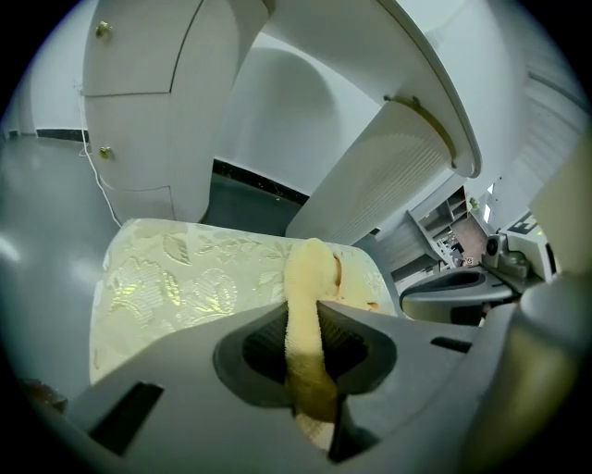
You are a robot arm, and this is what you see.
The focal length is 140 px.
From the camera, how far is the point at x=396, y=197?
36.3 cm
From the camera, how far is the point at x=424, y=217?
100.5 cm
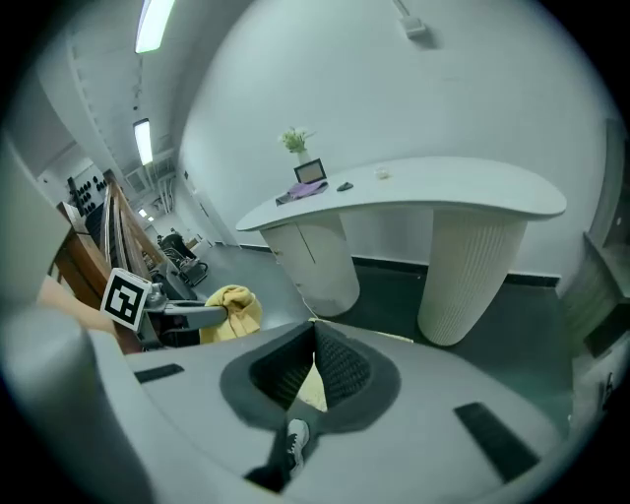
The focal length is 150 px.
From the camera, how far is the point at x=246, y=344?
6.8 cm
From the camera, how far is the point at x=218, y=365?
4.7 cm
